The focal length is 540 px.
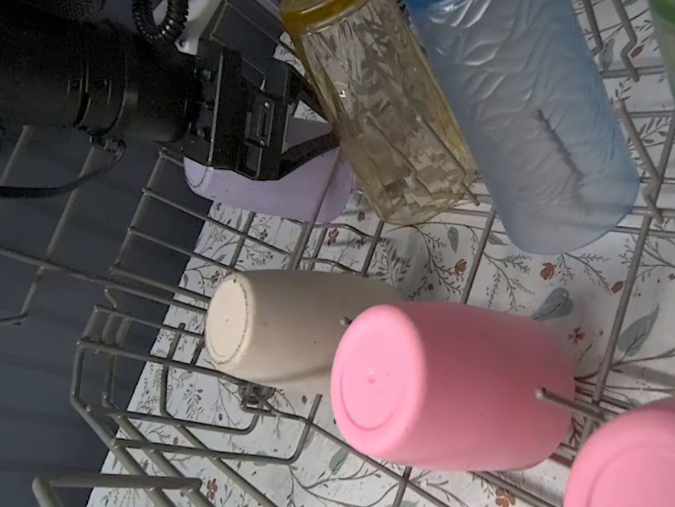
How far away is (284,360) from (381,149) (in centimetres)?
12.9

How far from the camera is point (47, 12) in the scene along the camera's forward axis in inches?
12.20

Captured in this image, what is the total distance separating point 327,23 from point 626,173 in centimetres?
17.5

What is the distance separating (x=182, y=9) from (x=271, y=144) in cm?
7.6

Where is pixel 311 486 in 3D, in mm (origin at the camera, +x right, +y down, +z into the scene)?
(-16, 172, 442)

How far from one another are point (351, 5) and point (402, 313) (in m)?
0.172

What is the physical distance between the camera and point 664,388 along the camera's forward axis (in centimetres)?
25.2

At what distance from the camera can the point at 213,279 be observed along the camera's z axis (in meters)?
0.708

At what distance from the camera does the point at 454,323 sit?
21.9cm

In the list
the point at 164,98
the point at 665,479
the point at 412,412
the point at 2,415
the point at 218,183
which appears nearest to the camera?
the point at 665,479

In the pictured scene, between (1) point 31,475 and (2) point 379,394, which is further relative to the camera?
(1) point 31,475

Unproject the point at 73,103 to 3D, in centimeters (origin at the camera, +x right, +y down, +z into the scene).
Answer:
(-12.4, -6.9, 32.1)

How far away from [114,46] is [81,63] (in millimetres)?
19

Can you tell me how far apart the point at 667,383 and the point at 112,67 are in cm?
32.8

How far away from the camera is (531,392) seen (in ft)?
0.727

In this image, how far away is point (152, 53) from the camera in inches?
13.21

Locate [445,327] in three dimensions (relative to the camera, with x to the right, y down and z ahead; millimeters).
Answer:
(44, 28, 214)

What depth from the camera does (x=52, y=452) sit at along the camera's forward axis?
0.792 metres

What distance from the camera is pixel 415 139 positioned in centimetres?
33.4

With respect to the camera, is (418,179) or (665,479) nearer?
(665,479)

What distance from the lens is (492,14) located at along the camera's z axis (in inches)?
7.84

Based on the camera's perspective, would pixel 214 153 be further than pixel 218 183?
No

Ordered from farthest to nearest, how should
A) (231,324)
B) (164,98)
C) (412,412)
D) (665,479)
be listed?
(164,98)
(231,324)
(412,412)
(665,479)
